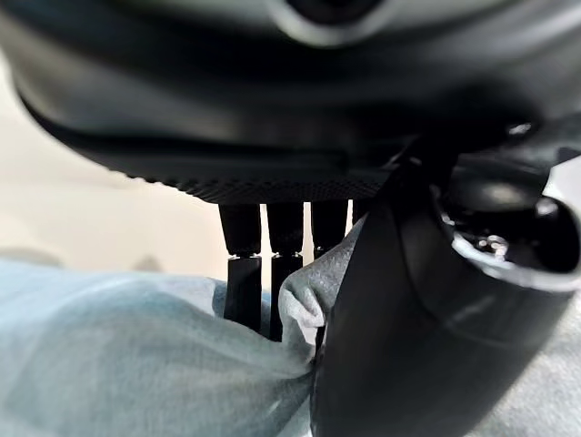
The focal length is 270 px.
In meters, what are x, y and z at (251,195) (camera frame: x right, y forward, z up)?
(-0.012, 0.086, 0.007)

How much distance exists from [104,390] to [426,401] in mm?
108

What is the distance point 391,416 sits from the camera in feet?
0.22

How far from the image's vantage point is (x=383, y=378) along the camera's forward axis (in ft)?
0.21

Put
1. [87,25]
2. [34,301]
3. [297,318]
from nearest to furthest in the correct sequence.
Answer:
[87,25] < [297,318] < [34,301]

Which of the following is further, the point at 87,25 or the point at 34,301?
the point at 34,301

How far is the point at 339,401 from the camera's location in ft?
0.25

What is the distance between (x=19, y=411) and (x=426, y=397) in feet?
0.48

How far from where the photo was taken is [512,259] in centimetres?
4.8

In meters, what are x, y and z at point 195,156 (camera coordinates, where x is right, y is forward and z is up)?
(-0.021, 0.064, 0.014)

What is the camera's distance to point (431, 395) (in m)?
0.06

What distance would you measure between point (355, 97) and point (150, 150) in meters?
0.04

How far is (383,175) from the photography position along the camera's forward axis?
0.07 m

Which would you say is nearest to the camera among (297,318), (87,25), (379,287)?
(87,25)

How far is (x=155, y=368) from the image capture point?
0.10 metres

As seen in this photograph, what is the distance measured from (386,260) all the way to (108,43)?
0.06 meters

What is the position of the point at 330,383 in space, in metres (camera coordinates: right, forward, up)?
(0.012, 0.079, -0.049)

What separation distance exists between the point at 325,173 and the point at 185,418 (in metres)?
0.09

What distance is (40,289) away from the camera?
14.0cm

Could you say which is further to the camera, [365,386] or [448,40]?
[365,386]

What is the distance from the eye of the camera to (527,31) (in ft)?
0.14

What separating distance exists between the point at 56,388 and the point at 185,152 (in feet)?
0.36

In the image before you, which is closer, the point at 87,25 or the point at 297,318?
the point at 87,25
